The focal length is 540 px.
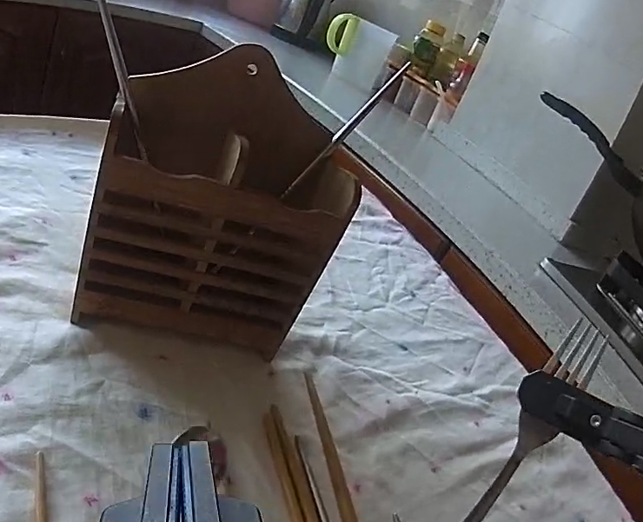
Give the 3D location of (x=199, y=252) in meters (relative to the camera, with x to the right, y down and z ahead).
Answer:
(-0.070, -0.005, 0.304)

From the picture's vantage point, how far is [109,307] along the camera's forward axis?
0.31 m

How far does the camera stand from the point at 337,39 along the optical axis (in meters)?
1.18

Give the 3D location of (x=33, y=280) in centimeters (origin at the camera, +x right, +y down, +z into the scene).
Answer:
(-19.0, 1.1, 32.0)

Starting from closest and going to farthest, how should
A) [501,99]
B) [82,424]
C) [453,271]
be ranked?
1. [82,424]
2. [453,271]
3. [501,99]

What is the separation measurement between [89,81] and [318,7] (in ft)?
2.17

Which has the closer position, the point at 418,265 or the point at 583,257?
the point at 418,265

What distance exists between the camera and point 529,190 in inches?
36.78

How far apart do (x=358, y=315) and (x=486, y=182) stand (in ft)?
1.95

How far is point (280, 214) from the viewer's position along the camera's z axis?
11.92 inches

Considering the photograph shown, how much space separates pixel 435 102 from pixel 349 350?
33.85 inches

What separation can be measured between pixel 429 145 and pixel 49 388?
0.88 metres

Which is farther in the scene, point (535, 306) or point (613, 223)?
point (613, 223)

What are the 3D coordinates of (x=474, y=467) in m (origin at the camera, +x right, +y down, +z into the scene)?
(0.123, 0.148, 0.374)

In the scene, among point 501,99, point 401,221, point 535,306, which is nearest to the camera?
point 535,306

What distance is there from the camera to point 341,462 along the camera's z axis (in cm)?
31.8

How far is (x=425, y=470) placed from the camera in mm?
348

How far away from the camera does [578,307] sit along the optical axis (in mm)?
626

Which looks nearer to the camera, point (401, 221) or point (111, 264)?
point (111, 264)

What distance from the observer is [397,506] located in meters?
0.31

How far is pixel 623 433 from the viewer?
179 mm

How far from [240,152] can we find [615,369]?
0.48 meters

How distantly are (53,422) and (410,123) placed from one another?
997 mm
